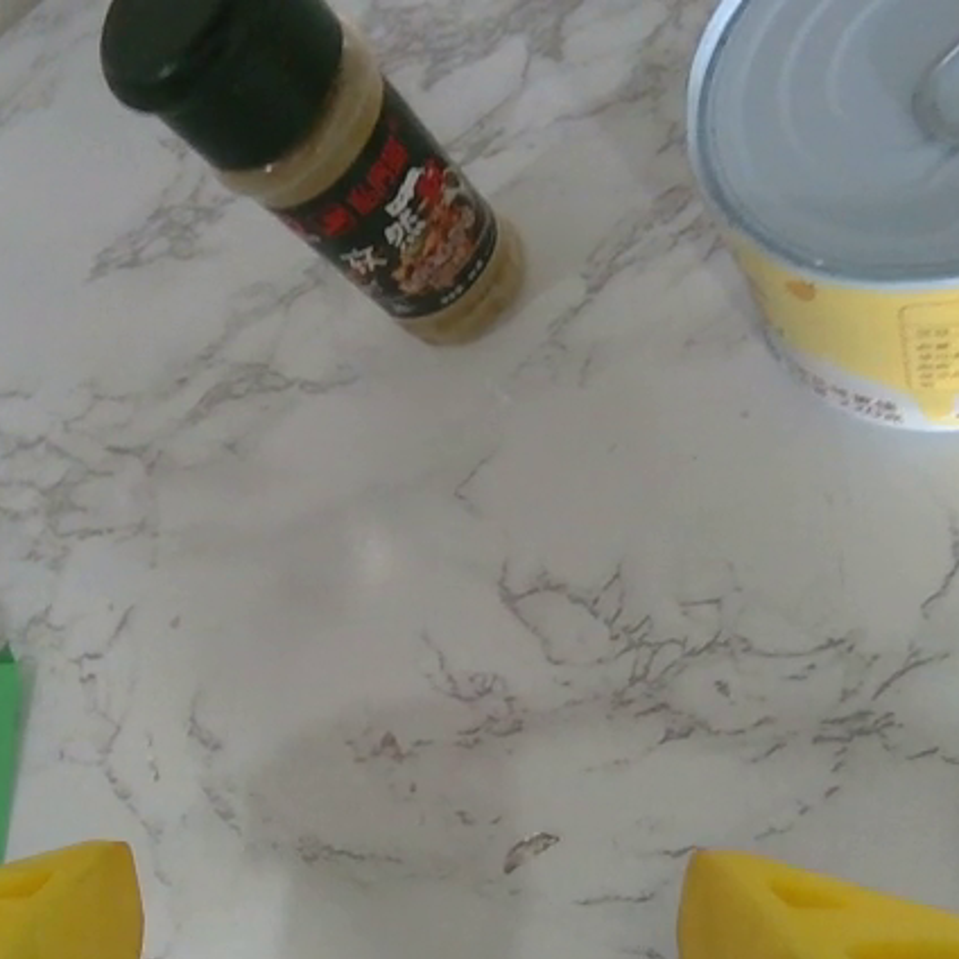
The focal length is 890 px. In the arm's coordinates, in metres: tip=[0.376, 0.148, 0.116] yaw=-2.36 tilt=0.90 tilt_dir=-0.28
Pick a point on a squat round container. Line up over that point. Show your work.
Squat round container: at (912, 163)
Where the gripper would land: (687, 870)
Offset right in the picture ≈ 0.059 m
Offset up in the picture ≈ 0.096 m
Picture right, in the arm's axes = (cos(yaw), sin(yaw)) = (cos(-2.36), sin(-2.36)) = (-0.710, -0.704)
Picture up, in the arm's axes = (-sin(yaw), cos(yaw)) = (0.704, -0.710)
Move = offset right × picture right + offset up × picture up = 0.059 × (-0.710, -0.704) + 0.096 × (0.704, -0.710) = (0.026, -0.110) m
Goal = tip + move = (0.376, 0.148) + (0.026, -0.110) = (0.402, 0.038) m
Length of the move = √(0.026² + (-0.110)²) = 0.113 m
Already lined up (within 0.02 m)? 0.113 ≥ 0.02, so no
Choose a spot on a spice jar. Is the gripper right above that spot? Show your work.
Spice jar: at (274, 89)
Where the gripper would land: (687, 870)
Offset right in the picture ≈ -0.033 m
Offset up in the picture ≈ 0.133 m
Picture right, in the arm's axes = (cos(yaw), sin(yaw)) = (cos(-2.36), sin(-2.36)) = (-0.710, -0.704)
Picture up, in the arm's axes = (-sin(yaw), cos(yaw)) = (0.704, -0.710)
Move = offset right × picture right + offset up × picture up = -0.033 × (-0.710, -0.704) + 0.133 × (0.704, -0.710) = (0.117, -0.071) m
Goal = tip + move = (0.376, 0.148) + (0.117, -0.071) = (0.493, 0.077) m
Length of the move = √(0.117² + (-0.071)²) = 0.137 m
Lined up (within 0.02 m)? 0.137 ≥ 0.02, so no
